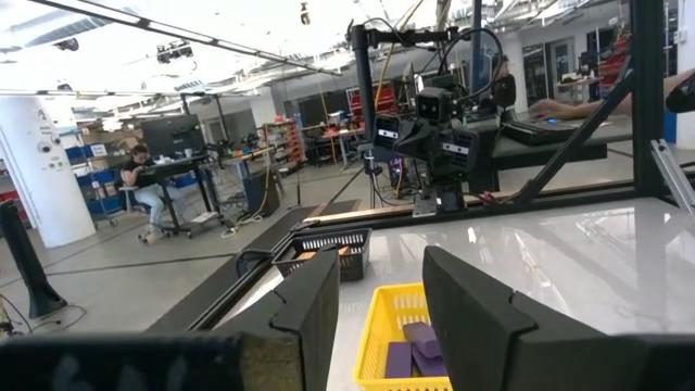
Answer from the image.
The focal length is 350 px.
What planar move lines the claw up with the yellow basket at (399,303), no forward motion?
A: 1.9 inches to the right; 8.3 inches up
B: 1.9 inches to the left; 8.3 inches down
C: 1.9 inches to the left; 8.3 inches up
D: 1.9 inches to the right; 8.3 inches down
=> D
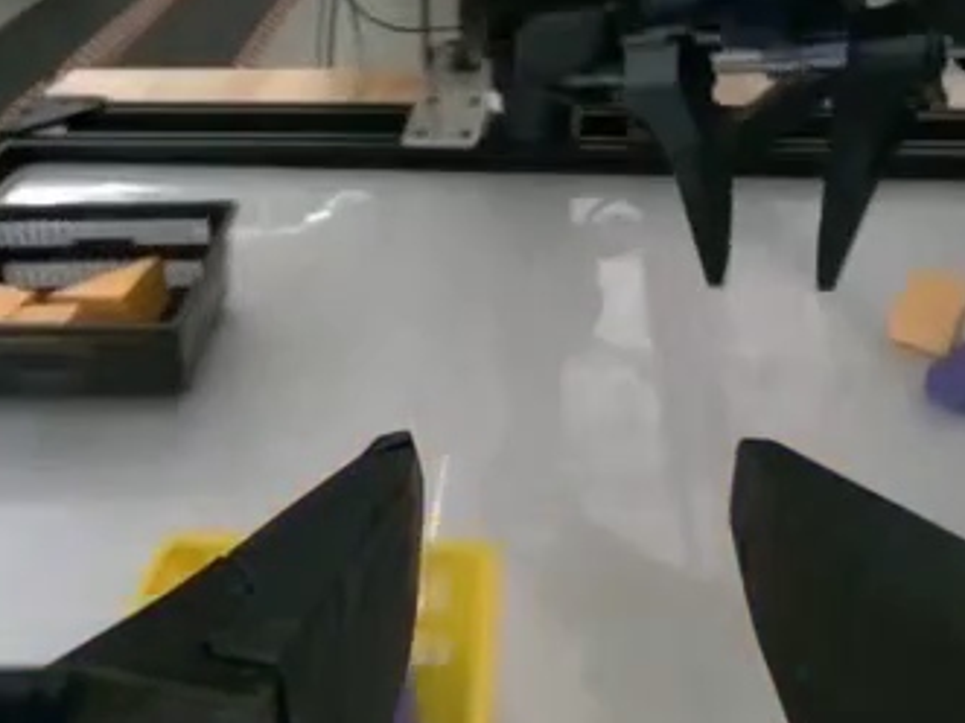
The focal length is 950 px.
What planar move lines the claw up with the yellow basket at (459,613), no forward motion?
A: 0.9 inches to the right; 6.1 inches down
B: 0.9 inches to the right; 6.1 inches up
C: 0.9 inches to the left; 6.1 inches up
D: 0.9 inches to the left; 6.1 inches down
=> D
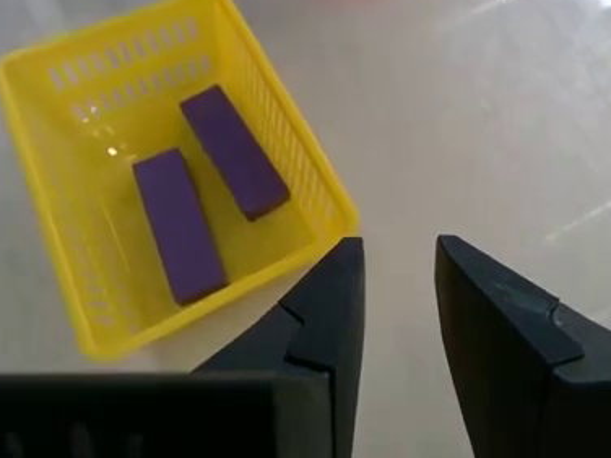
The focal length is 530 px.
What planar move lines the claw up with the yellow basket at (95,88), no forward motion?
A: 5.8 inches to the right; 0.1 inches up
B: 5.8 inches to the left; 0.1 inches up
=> B
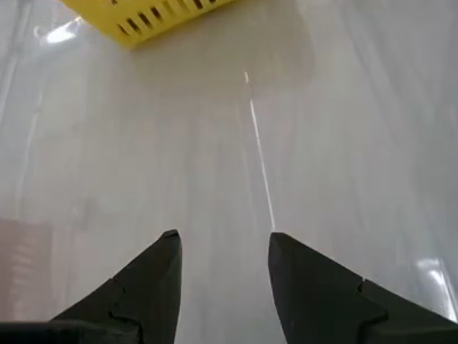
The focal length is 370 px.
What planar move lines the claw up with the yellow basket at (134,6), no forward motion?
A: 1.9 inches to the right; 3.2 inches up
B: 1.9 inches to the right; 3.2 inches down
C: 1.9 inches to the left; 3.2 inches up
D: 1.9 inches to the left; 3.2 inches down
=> C
